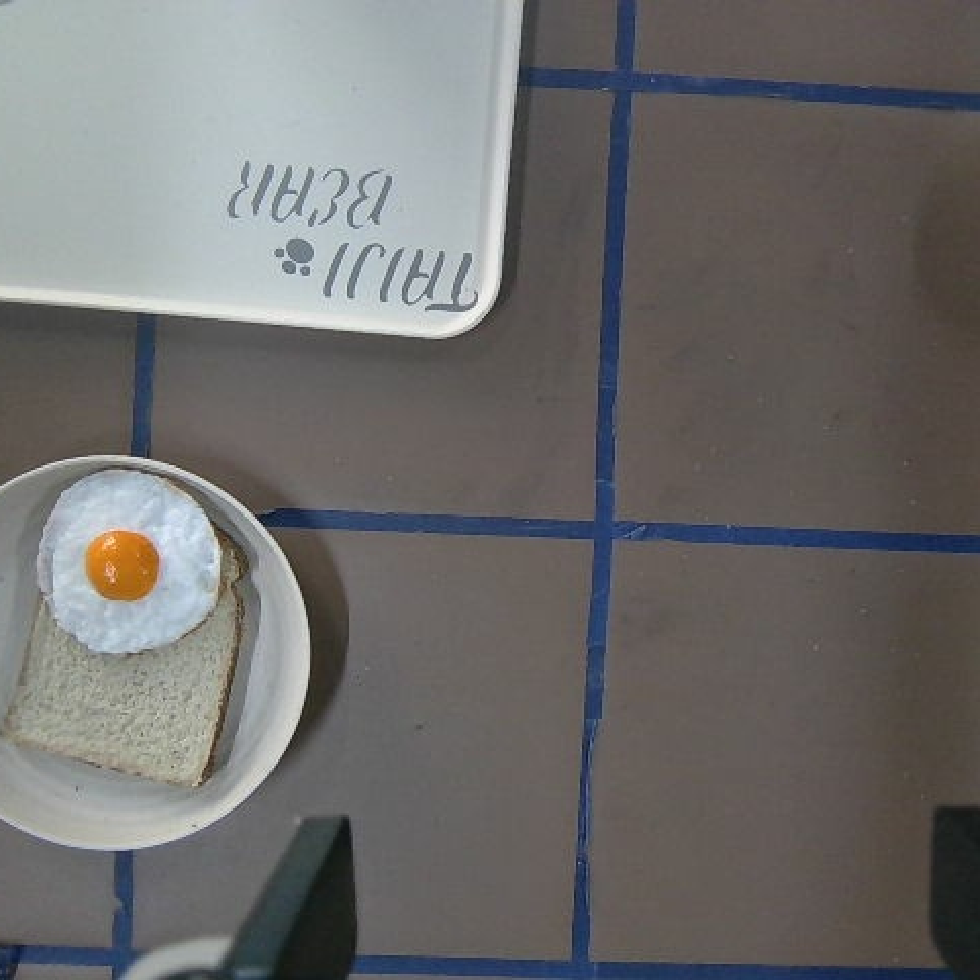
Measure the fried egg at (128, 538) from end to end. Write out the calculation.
Real size ≈ 9.1 cm
Opposite edges: (128, 470), (128, 652)
Apparent size = 652 − 470 = 182 px
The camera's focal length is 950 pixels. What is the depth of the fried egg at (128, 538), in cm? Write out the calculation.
Distance from the camera = focal length × real size / apparent size = 950 × 9.1 / 182 = 47.5 cm
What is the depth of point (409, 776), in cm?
50.8
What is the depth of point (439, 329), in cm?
49.6
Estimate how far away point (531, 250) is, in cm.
50.4
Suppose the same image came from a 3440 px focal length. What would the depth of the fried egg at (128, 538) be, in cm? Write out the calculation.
Distance from the camera = focal length × real size / apparent size = 3440 × 9.1 / 182 = 172.0 cm
